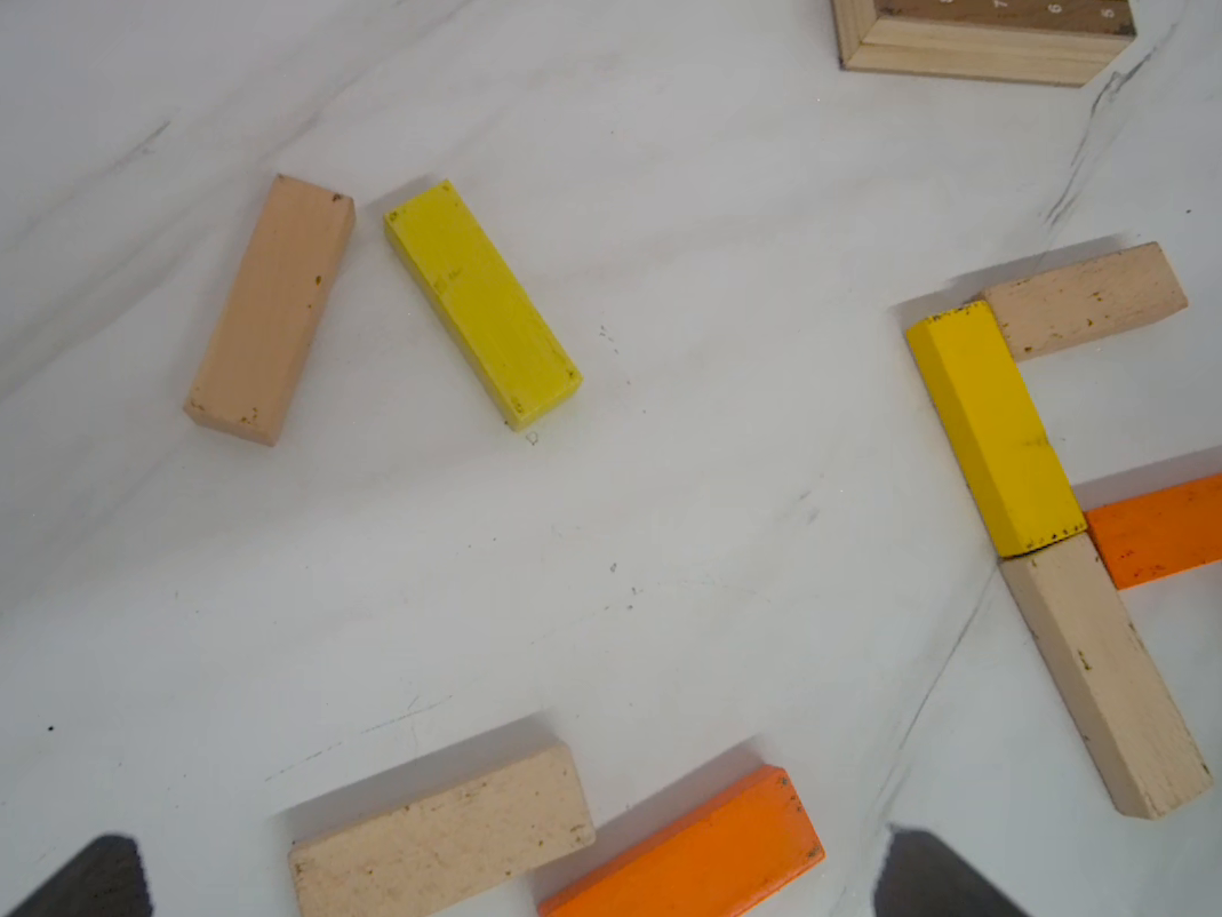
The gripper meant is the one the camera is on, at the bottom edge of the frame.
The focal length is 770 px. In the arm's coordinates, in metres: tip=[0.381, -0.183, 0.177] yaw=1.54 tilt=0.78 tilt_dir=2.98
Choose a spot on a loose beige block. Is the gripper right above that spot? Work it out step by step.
Loose beige block: pixel (438, 853)
Where the gripper would land: (453, 771)
Error right in the image ≈ -0.005 m
Error up in the image ≈ -0.020 m
Image right, in the arm's axes = (cos(yaw), sin(yaw)) = (cos(1.54), sin(1.54)) = (0.031, 1.000)
Image up, in the arm's axes = (-sin(yaw), cos(yaw)) = (-1.000, 0.031)
Move = error right · image right + error up · image up = -0.005 · (0.031, 1.000) + (-0.020) · (-1.000, 0.031) = (0.020, -0.006) m
New position = tip + move = (0.381, -0.183) + (0.020, -0.006) = (0.401, -0.189) m
Length of the move = √(0.020² + (-0.006)²) = 0.021 m
Lined up (within 0.02 m)? 0.021 ≥ 0.02, so no
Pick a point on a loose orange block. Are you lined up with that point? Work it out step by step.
Loose orange block: pixel (684, 887)
Where the gripper would land: (453, 771)
Error right in the image ≈ 0.070 m
Error up in the image ≈ -0.031 m
Image right, in the arm's axes = (cos(yaw), sin(yaw)) = (cos(1.54), sin(1.54)) = (0.031, 1.000)
Image up, in the arm's axes = (-sin(yaw), cos(yaw)) = (-1.000, 0.031)
Move = error right · image right + error up · image up = 0.070 · (0.031, 1.000) + (-0.031) · (-1.000, 0.031) = (0.033, 0.069) m
New position = tip + move = (0.381, -0.183) + (0.033, 0.069) = (0.414, -0.114) m
Length of the move = √(0.033² + 0.069²) = 0.076 m
Lined up (within 0.02 m)? 0.076 ≥ 0.02, so no
